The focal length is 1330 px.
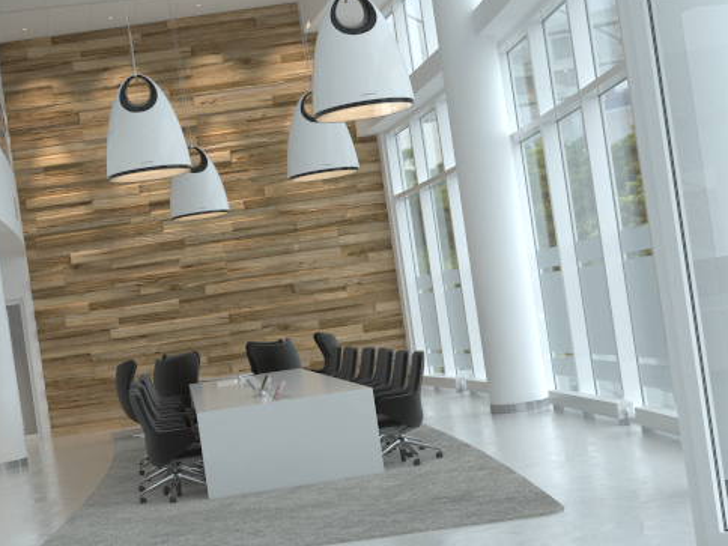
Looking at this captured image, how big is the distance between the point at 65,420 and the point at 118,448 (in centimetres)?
479

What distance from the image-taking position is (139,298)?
22238 millimetres

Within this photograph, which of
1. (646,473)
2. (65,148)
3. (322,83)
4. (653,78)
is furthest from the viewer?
(65,148)

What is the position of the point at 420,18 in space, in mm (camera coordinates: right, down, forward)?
(826, -3794, 20208)

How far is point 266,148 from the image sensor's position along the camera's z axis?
74.1 ft

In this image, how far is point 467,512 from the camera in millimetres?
8712

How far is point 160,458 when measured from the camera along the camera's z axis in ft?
36.8

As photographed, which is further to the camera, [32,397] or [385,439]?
[32,397]

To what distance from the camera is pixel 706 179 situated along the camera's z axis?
6.01 meters

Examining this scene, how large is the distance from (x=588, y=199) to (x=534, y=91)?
61.5 inches

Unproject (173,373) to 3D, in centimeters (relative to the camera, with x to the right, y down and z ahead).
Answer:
(-259, 137, 1801)

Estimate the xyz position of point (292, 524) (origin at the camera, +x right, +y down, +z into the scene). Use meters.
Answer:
(-0.49, 1.73, 9.14)

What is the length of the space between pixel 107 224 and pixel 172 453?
38.0 ft

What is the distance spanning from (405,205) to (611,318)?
9620 mm

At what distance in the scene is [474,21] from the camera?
1540 centimetres

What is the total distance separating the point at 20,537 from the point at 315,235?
41.5 feet

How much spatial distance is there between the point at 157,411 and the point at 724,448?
9156 mm

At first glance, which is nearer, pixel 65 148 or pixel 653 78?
pixel 653 78

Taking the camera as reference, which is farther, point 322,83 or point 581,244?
point 581,244

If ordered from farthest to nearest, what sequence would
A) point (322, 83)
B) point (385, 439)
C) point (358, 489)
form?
point (385, 439) → point (322, 83) → point (358, 489)

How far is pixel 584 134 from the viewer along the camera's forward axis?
13.2 meters

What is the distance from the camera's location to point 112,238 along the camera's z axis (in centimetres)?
2222

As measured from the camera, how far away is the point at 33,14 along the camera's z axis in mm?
20654
